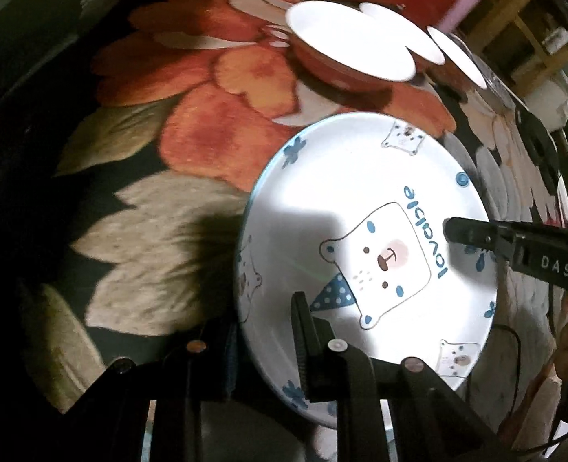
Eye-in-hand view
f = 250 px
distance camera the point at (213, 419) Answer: 11.0 centimetres
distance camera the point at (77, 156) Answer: 12.3 centimetres
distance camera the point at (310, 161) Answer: 12.9 centimetres
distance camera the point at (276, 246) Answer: 12.6 centimetres
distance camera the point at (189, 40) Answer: 16.7 centimetres
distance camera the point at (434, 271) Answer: 15.1 centimetres
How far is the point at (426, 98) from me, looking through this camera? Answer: 22.9 centimetres
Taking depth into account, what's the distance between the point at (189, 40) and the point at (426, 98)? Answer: 25.8 centimetres
